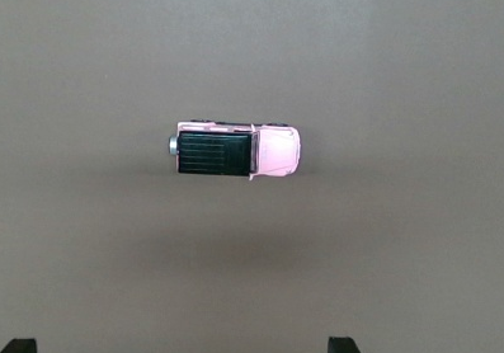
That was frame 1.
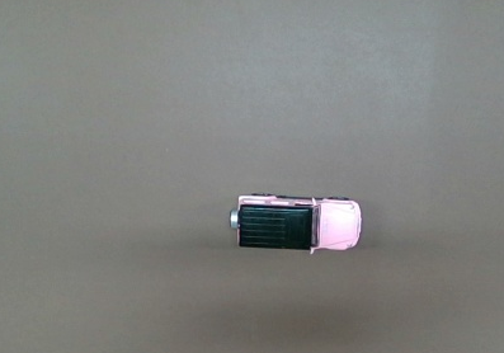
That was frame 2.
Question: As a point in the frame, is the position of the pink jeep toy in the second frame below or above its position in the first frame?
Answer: below

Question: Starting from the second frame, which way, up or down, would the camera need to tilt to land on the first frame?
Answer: down

